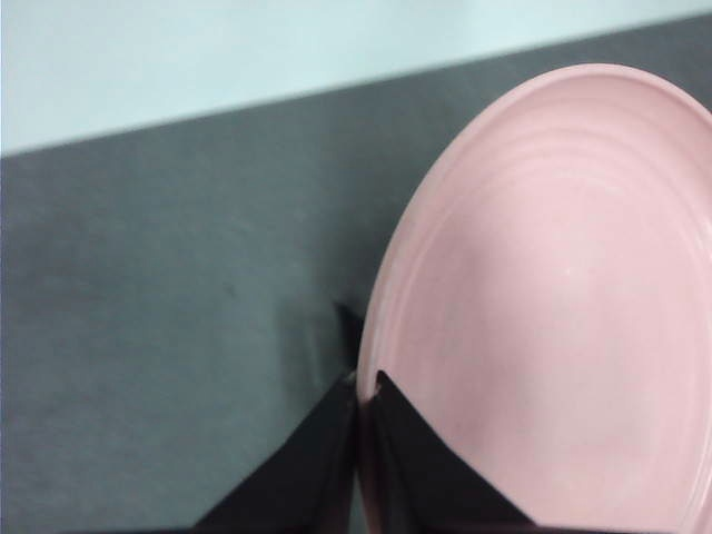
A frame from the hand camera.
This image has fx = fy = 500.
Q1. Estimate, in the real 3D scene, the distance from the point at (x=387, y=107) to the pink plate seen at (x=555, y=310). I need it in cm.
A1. approx. 56.9cm

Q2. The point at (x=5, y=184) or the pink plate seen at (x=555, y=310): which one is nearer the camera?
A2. the pink plate seen at (x=555, y=310)

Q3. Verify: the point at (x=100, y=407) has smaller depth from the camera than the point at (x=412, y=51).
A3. yes

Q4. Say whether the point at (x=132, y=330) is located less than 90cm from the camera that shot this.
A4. yes

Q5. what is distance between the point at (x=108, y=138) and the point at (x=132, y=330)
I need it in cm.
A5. approx. 29.6cm

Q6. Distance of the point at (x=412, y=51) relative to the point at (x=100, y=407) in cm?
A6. approx. 57.5cm

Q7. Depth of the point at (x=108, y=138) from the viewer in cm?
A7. approx. 69.5cm

